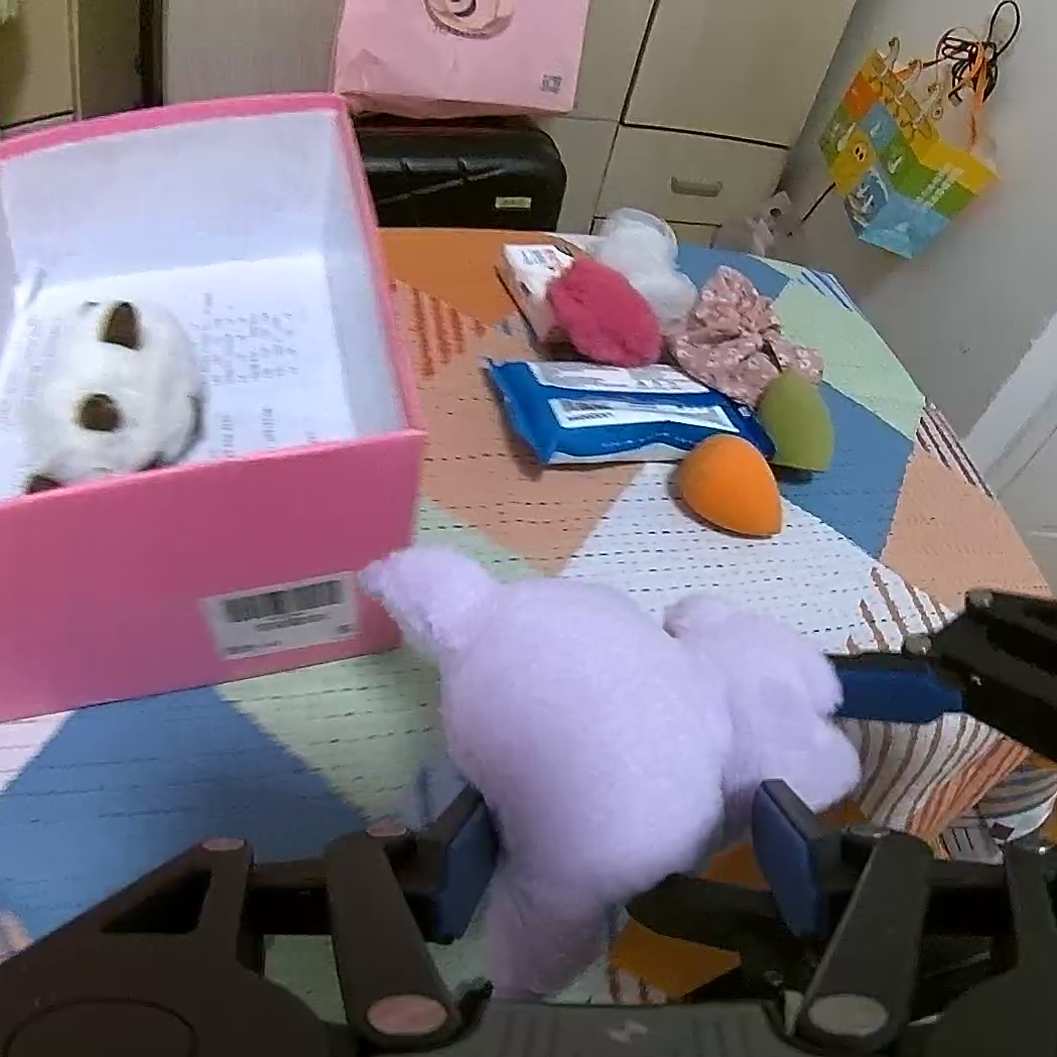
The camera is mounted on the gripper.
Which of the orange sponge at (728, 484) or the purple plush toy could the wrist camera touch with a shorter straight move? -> the purple plush toy
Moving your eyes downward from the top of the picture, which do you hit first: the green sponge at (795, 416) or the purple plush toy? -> the green sponge
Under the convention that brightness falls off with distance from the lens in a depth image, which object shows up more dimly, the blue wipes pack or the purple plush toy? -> the blue wipes pack
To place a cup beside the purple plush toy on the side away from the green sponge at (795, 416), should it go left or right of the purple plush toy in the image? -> left
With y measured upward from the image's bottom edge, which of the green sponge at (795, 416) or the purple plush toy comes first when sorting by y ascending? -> the purple plush toy
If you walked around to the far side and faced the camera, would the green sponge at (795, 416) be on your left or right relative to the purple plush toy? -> left
